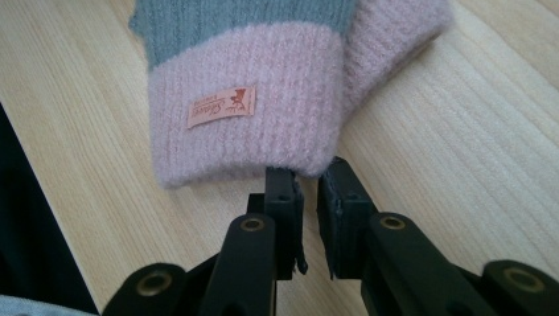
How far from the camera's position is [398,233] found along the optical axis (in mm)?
65

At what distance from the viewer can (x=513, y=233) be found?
106mm

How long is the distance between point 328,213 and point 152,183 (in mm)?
94

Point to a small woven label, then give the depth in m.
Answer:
(221, 109), 0.110 m

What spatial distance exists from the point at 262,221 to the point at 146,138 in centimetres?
9.5

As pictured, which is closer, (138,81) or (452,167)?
(452,167)

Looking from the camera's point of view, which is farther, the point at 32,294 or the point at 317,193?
the point at 32,294

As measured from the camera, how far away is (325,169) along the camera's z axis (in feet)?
0.292

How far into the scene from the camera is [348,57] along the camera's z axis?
0.120m

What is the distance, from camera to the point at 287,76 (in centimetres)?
10.6

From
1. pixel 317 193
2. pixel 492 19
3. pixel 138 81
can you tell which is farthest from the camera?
pixel 138 81

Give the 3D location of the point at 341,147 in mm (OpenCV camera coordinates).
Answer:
(26, -4, 122)

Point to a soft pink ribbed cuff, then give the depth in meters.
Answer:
(251, 111), 0.106 meters

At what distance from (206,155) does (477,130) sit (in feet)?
0.348

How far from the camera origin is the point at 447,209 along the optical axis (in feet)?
0.364

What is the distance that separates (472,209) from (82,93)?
0.622 feet

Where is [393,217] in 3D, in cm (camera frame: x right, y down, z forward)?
(2.8, 1.5, 7.0)

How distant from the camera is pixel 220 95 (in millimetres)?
111

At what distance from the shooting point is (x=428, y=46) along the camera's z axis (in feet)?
0.386
